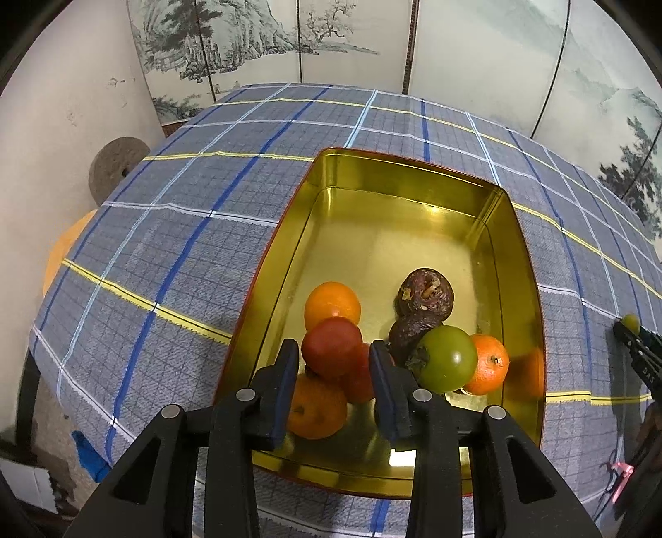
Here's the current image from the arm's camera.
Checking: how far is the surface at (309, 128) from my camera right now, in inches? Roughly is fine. About 13 inches from the camera.
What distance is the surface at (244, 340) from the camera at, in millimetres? I'd estimate 128 millimetres.
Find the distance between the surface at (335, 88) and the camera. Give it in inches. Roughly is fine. The surface at (335, 88) sits about 17 inches away.
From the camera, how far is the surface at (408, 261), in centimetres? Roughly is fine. Approximately 20 centimetres.
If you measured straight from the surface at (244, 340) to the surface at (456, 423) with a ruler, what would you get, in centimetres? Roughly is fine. I'd say 11 centimetres.
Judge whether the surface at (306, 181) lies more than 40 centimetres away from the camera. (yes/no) No.
